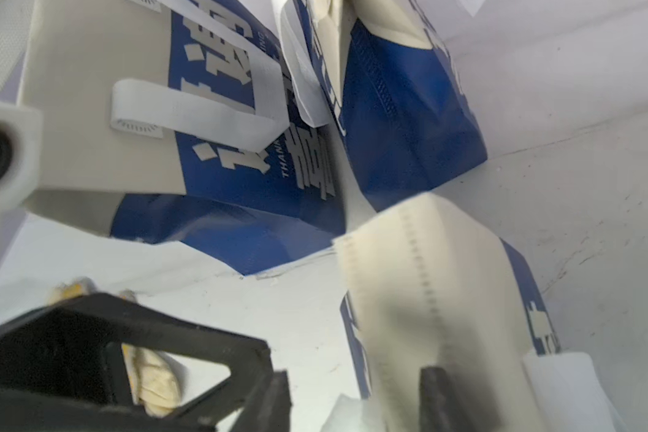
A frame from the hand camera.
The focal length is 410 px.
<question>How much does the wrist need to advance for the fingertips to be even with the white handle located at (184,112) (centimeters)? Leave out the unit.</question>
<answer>17.2</answer>
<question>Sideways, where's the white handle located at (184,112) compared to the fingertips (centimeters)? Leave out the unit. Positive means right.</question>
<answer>-10.3</answer>
